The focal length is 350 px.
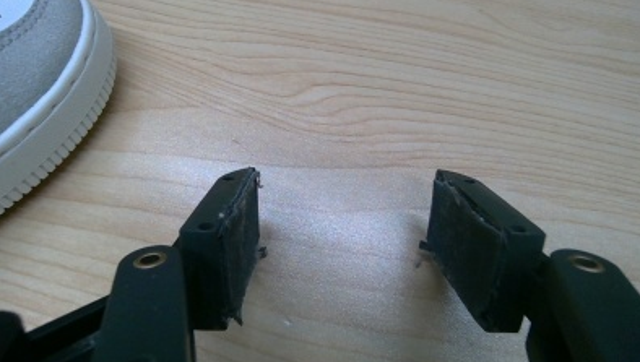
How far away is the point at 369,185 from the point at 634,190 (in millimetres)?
89

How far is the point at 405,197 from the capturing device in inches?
4.54

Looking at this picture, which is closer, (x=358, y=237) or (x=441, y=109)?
(x=358, y=237)

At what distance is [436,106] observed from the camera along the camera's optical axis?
5.32 inches

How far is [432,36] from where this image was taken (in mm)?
155

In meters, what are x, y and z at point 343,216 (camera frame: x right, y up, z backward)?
(0.007, -0.011, -0.112)

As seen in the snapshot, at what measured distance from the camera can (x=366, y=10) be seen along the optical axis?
16.4cm

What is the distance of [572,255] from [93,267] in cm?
11.9

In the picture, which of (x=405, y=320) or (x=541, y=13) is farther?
(x=541, y=13)

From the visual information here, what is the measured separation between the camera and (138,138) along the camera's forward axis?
125 mm

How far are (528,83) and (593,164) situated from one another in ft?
0.13

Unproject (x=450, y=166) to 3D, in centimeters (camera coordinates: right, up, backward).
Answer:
(4.5, 0.5, -12.2)

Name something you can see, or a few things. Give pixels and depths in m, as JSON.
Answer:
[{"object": "table", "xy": [426, 88], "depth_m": 0.140}]

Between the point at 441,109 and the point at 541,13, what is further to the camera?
the point at 541,13

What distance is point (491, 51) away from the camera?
151mm

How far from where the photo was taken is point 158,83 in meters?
0.14

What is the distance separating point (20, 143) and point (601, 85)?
207 millimetres

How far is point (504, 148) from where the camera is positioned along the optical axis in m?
0.13
